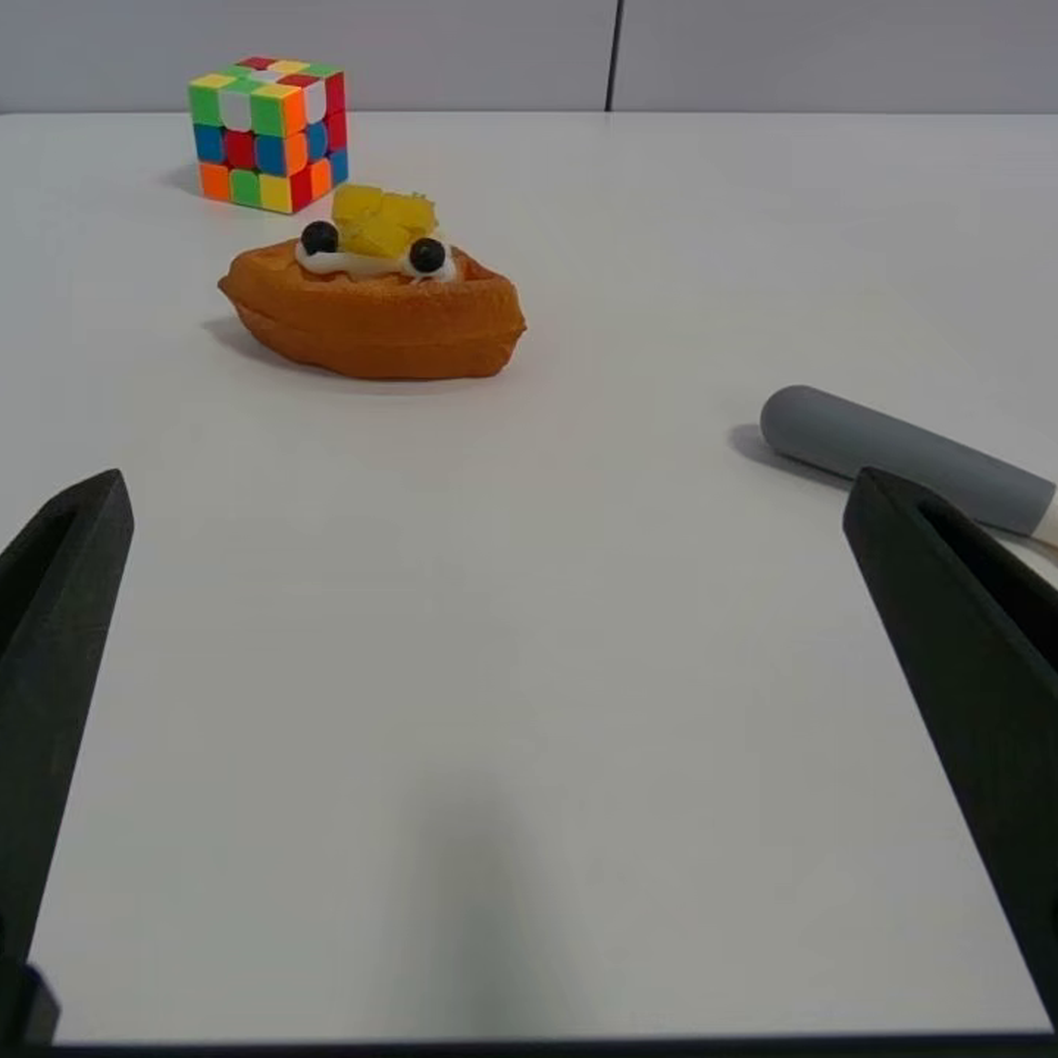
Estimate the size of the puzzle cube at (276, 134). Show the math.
True size ≈ 7.5 cm
Edges: (194, 134), (346, 134)
Size in pixels = 346 − 194 = 152 px
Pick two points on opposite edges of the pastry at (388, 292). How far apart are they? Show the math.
True size ≈ 6.4 cm
Edges: (316, 365), (441, 240)
Size in pixels = √((441 − 316)² + (365 − 240)²) = 177 px
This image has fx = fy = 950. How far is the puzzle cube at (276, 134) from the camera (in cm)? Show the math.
Distance from the camera = focal length × true size / size in pixels = 950 × 7.5 / 152 = 46.9 cm
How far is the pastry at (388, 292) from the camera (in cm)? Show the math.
Distance from the camera = focal length × true size / size in pixels = 950 × 6.4 / 177 = 34.4 cm
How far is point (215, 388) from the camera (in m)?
0.35
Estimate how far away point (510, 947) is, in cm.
19.1
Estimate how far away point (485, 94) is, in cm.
59.0
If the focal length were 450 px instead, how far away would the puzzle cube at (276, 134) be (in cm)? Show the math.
Distance from the camera = focal length × true size / size in pixels = 450 × 7.5 / 152 = 22.2 cm
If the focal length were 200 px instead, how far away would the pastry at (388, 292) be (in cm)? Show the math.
Distance from the camera = focal length × true size / size in pixels = 200 × 6.4 / 177 = 7.2 cm
